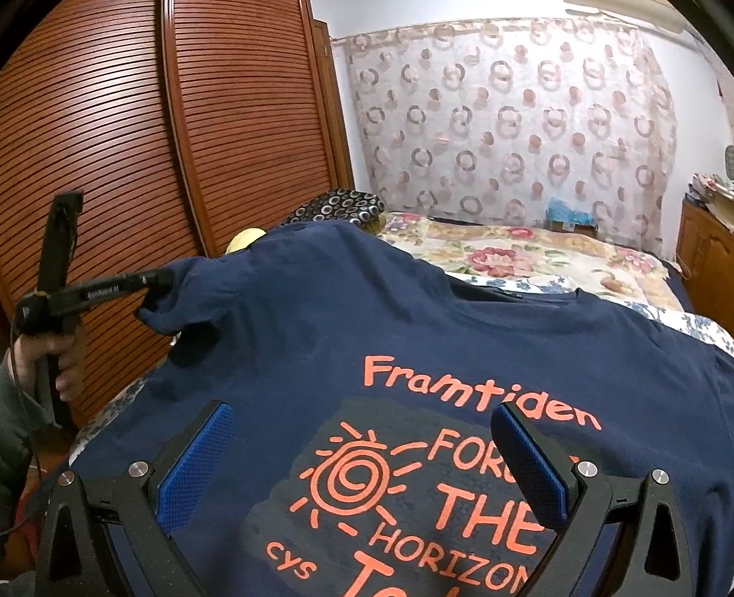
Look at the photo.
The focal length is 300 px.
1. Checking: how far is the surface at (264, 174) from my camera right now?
Somewhere near 100 centimeters.
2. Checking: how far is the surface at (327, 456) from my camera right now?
Somewhere near 18 centimeters.
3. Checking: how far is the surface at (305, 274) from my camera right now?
Somewhere near 34 centimeters.
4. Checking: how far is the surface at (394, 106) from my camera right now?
Somewhere near 182 centimeters.
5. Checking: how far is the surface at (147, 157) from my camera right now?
Somewhere near 66 centimeters.
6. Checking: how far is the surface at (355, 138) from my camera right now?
Somewhere near 206 centimeters.
